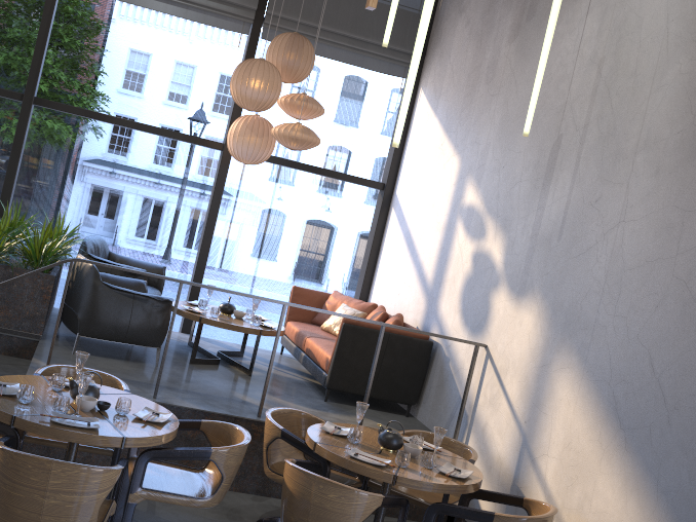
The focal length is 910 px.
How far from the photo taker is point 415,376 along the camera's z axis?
787cm

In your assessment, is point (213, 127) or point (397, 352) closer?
point (397, 352)

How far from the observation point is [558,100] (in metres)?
6.71

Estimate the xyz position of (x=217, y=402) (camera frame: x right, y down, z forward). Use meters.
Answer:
(-0.97, 1.04, 6.74)

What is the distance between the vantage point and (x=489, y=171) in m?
7.64

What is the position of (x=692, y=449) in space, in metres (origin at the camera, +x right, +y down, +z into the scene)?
(1.68, 0.92, 4.60)

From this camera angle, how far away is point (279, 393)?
25.1 ft

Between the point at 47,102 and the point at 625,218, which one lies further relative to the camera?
the point at 47,102

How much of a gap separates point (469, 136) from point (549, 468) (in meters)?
3.41

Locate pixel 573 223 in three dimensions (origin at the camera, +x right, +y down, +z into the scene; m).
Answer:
(1.50, -0.25, 6.14)

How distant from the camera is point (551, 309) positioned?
243 inches

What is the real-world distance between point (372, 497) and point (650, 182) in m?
2.44

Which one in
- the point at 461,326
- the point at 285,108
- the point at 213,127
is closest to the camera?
the point at 461,326

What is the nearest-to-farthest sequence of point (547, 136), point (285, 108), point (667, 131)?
point (667, 131) → point (547, 136) → point (285, 108)

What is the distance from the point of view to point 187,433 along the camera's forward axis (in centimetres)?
640

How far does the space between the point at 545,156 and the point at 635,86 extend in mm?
1079

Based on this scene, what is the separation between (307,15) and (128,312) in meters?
3.97

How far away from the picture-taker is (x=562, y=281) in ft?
20.1

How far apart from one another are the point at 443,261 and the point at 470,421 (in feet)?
5.54

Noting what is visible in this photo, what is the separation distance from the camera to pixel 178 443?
6.39 metres

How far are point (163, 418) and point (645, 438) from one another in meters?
2.59

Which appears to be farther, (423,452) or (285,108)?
(285,108)

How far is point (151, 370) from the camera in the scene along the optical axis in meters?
7.28
